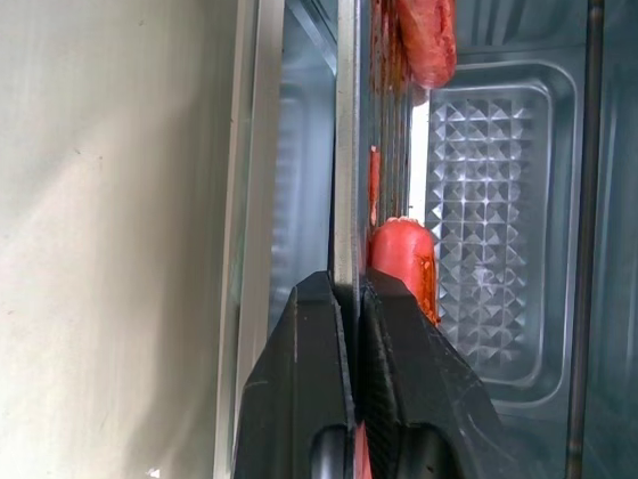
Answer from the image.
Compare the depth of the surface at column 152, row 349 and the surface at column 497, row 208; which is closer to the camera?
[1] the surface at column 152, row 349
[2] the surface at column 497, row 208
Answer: 1
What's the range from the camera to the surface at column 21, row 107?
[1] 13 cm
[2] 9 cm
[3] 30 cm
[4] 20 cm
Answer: 1
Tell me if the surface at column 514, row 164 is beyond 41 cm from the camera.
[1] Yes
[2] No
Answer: 2
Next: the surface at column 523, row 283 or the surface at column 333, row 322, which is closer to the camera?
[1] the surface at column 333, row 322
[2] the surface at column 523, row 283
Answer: 1
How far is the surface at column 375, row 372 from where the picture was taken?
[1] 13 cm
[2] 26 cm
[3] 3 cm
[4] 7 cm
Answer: 4
